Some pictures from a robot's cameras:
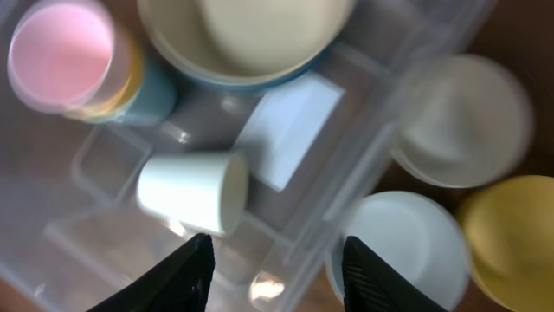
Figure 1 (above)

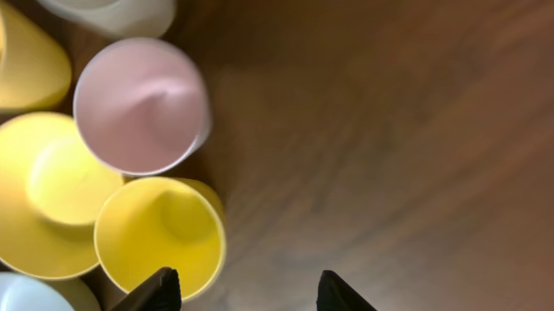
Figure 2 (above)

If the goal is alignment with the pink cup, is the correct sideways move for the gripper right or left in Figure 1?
Left.

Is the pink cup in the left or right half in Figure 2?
Left.

